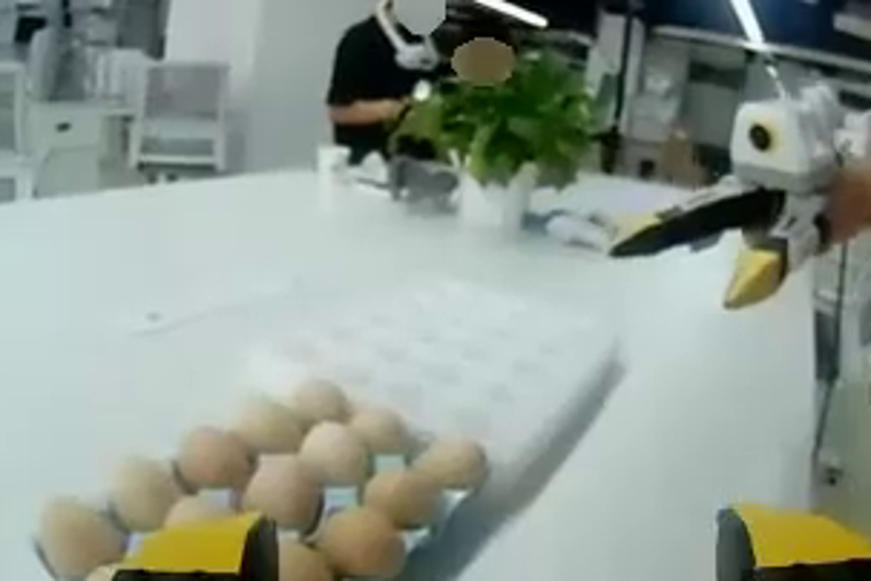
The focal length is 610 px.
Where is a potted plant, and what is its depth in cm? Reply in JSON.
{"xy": [518, 133], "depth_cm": 102.7}
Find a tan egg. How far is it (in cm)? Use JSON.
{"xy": [79, 539], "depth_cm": 20.6}
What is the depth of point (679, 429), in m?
0.478
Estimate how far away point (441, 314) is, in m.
0.597
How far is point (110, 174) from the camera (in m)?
2.389
